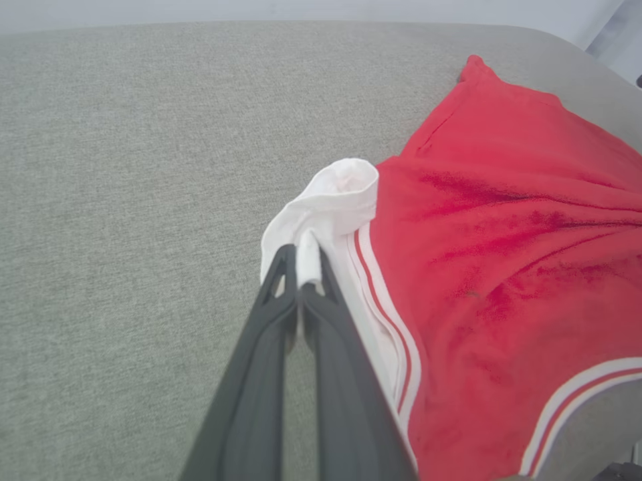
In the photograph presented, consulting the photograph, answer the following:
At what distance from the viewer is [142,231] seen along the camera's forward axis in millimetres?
188

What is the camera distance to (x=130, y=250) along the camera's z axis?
0.18 m

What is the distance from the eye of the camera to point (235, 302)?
17.9 cm

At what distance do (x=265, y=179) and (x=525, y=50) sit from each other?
1.471 ft

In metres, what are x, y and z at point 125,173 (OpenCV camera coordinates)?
(-0.127, -0.044, 0.207)

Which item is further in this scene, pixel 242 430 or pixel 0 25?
pixel 0 25

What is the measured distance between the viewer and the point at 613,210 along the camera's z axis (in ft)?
0.80

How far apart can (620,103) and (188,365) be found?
55.2 cm

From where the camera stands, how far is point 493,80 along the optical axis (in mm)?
341

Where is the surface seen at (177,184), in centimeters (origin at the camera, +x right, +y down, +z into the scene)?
(-9.3, -3.6, 20.9)

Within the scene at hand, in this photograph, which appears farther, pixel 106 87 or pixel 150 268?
pixel 106 87

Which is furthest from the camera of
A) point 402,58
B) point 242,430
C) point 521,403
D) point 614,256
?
point 402,58

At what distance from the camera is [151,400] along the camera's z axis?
0.15 meters

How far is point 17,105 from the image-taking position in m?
0.23

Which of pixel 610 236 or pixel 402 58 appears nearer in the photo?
pixel 610 236

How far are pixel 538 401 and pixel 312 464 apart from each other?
0.13 metres

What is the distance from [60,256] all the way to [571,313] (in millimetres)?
308

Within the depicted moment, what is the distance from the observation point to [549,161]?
0.27 meters

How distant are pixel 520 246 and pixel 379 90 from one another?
0.615 ft

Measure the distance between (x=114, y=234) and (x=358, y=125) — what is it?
7.74 inches

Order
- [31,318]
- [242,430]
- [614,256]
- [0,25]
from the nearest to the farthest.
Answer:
1. [242,430]
2. [31,318]
3. [614,256]
4. [0,25]

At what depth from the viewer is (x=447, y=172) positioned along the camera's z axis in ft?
0.76

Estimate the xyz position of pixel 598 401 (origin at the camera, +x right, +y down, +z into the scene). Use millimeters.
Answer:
(171, 100, 200)
